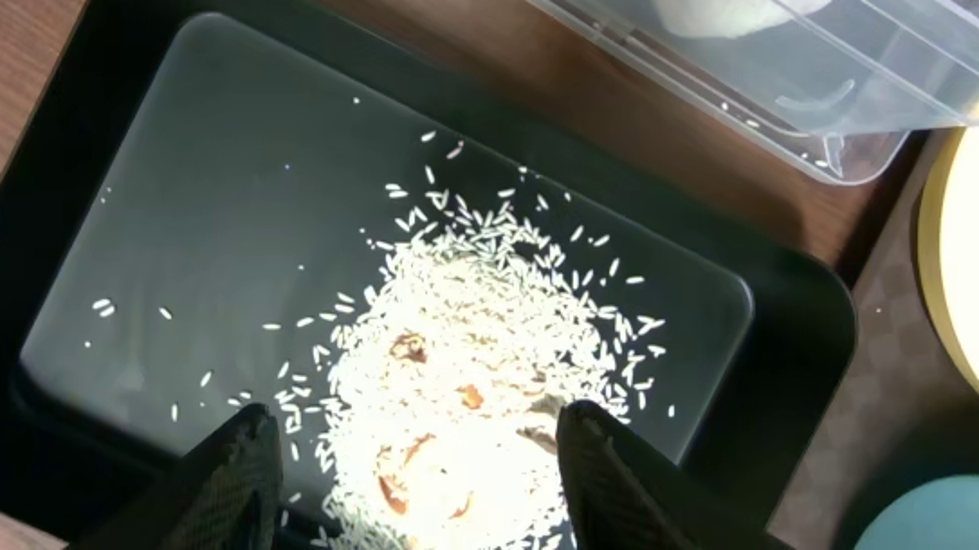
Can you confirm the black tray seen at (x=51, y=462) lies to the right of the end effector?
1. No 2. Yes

1

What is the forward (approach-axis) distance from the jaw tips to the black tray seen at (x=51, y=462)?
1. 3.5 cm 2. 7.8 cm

2

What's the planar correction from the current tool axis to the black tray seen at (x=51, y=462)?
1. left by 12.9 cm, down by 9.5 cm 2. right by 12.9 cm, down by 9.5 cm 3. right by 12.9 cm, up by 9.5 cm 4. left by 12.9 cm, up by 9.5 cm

1

